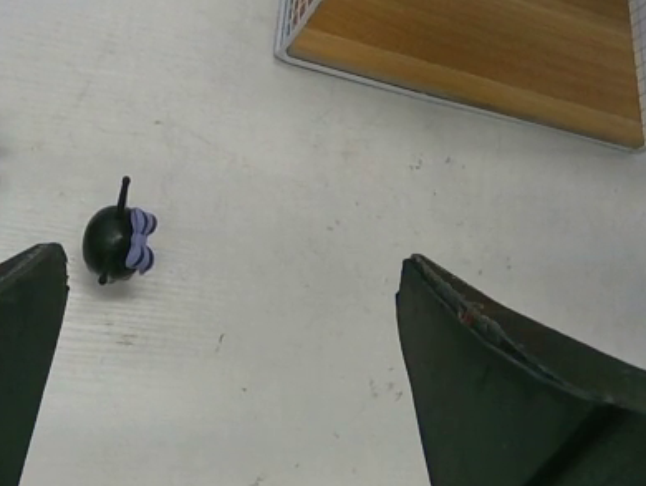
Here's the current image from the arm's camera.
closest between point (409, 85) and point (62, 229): point (62, 229)
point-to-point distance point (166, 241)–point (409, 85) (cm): 20
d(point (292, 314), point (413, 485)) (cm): 12
